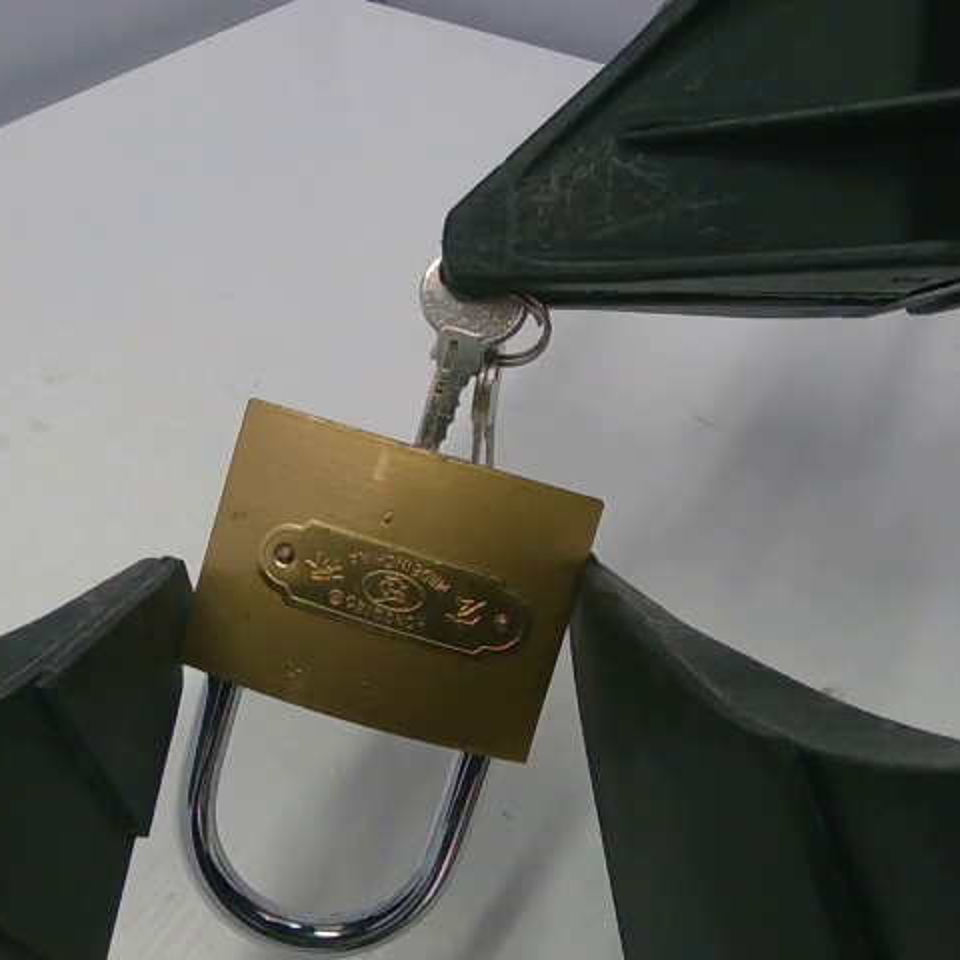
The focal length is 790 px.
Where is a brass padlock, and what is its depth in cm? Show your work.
Location: (387, 581)
Endpoints: (212, 534), (562, 636)
Apparent span = sqrt((562 - 212)**2 + (636 - 534)**2) = 365 px
Physical span ~ 6.3 cm
Distance from the camera = focal length * physical span / apparent span = 790 * 6.3 / 365 = 13.6 cm
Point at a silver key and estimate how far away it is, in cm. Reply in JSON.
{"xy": [471, 329], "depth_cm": 13.2}
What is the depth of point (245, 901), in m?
0.146
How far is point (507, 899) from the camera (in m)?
0.211
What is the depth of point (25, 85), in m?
0.558
